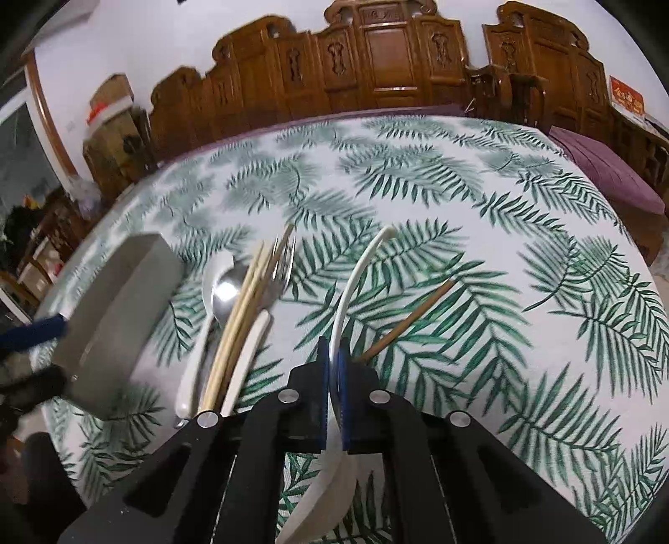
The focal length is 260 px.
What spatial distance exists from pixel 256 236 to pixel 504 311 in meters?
0.244

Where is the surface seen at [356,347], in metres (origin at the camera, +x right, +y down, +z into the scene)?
(0.015, 0.042, 0.161)

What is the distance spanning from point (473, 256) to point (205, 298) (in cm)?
23.2

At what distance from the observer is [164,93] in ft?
3.776

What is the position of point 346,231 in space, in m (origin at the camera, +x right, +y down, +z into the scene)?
(0.012, -0.048, 0.239)

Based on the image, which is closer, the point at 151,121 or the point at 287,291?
the point at 287,291

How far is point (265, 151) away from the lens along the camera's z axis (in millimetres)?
479

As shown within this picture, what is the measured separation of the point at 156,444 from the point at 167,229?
33.6 cm

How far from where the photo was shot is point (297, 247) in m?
0.240

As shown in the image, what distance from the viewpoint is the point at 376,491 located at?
101 millimetres

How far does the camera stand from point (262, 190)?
1.134ft

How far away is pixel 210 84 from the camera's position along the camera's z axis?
1.074m

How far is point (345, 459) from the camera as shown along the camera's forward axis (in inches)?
4.51

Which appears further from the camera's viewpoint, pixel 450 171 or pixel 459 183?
pixel 450 171

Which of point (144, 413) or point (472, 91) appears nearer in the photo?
point (144, 413)

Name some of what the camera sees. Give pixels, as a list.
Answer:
- white spoon (356, 275)

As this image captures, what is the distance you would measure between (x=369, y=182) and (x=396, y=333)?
0.661 feet

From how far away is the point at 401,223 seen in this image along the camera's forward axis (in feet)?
0.754
